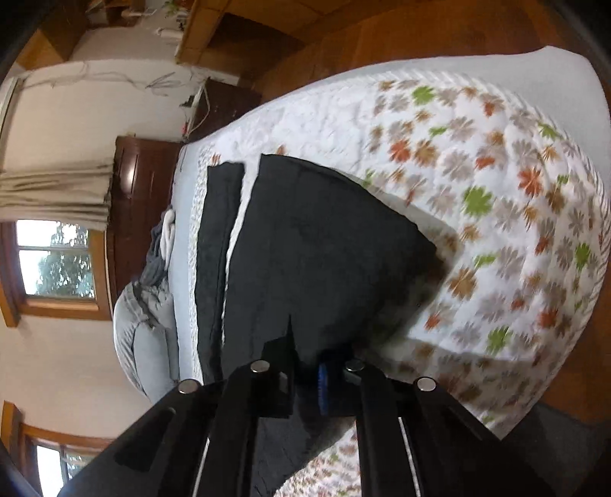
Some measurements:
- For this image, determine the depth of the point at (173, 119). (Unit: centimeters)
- around 145.2 centimetres
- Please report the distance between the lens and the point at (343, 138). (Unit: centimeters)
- around 13.7 centimetres
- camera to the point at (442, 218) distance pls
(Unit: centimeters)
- around 9.4 centimetres
